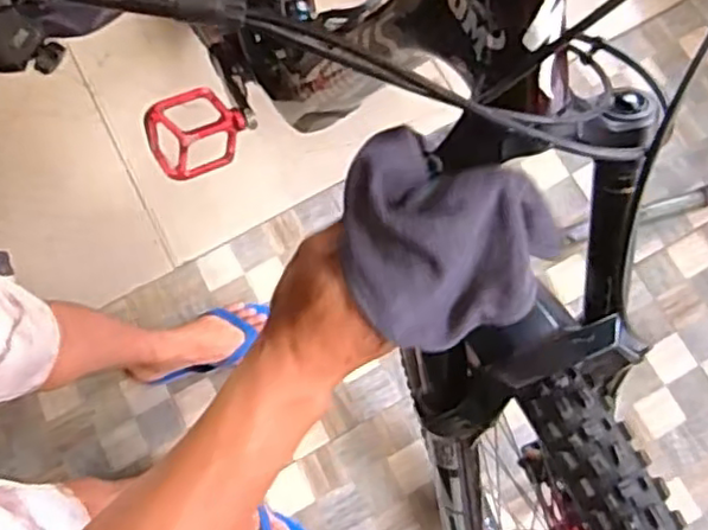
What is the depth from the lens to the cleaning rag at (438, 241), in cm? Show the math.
Opposite edges: (403, 126), (403, 349)
Physical size parallel to the image plane ≈ 13.7 cm
Size in pixels = 349 − 126 = 223 px
Focal length ≈ 750 px
Depth = focal length × physical size / size in pixels = 750 × 13.7 / 223 = 46.1 cm
